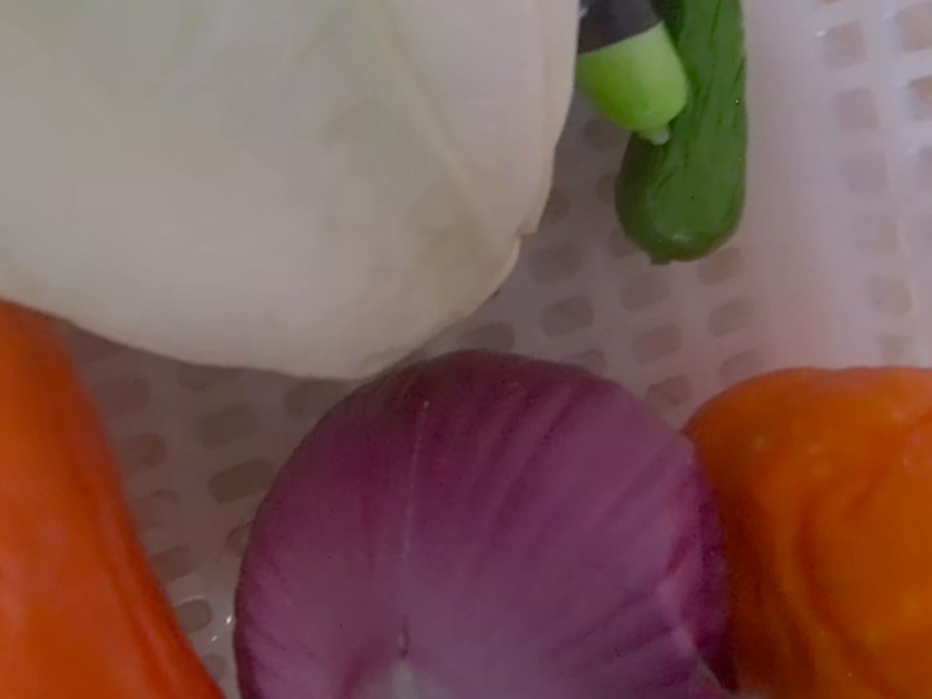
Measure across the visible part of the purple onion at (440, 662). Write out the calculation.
Physical span ≈ 6.2 cm
Opposite edges: (237, 662), (716, 662)
Apparent span = 716 − 237 = 479 px
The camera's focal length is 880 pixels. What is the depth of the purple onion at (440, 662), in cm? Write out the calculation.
Depth = focal length × physical span ÷ apparent span = 880 × 6.2 ÷ 479 = 11.4 cm
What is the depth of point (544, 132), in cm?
10.3
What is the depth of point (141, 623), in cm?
11.9
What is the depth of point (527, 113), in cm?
9.8
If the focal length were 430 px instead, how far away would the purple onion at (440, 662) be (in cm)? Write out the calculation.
Depth = focal length × physical span ÷ apparent span = 430 × 6.2 ÷ 479 = 5.6 cm
